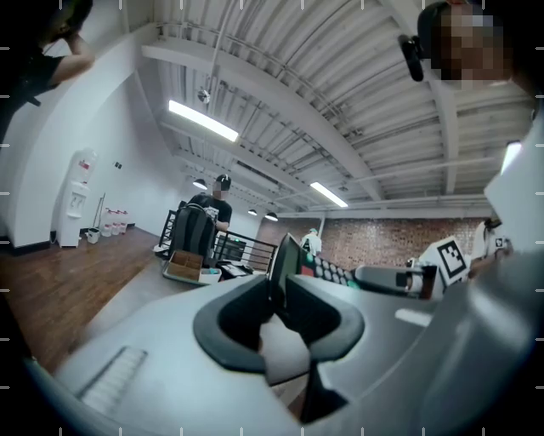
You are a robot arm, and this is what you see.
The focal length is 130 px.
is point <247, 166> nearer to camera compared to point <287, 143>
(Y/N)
N.
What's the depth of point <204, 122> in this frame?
Seen from the camera, point <204, 122> lies at a depth of 1.51 meters.
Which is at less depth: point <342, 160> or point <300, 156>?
The nearer to the camera, of point <342, 160> and point <300, 156>, is point <342, 160>.
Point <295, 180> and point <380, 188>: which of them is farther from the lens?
Between point <295, 180> and point <380, 188>, the one lying at greater depth is point <295, 180>.
